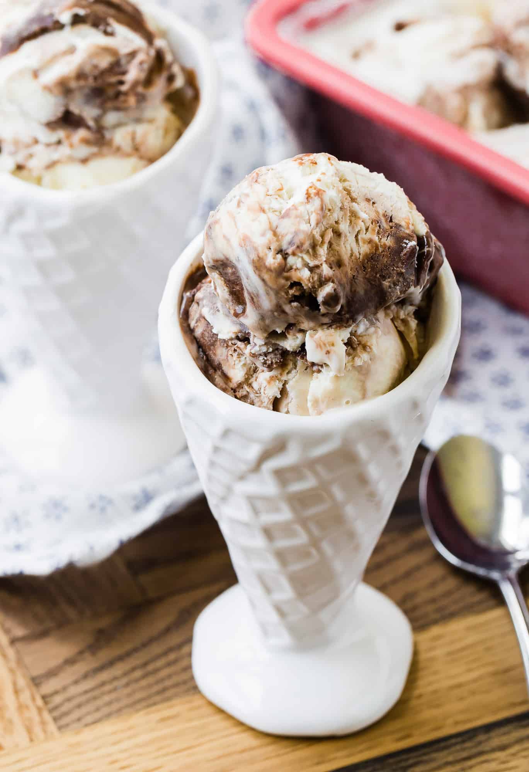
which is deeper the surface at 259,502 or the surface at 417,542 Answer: Probably the surface at 417,542.
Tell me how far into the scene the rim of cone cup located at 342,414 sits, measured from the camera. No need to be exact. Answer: It's 34 cm away.
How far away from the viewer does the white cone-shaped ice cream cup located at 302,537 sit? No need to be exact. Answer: I'd estimate 39 cm.
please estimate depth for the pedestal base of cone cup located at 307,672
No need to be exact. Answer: 46 cm, roughly.
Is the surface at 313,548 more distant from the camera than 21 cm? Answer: yes
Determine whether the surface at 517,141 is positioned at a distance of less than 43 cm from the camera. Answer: no
